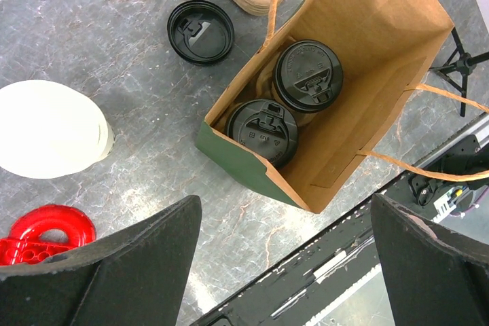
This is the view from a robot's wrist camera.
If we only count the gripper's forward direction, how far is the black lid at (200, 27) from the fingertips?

348 millimetres from the fingertips.

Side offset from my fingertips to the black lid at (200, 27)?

Something like 125 millimetres to the left.

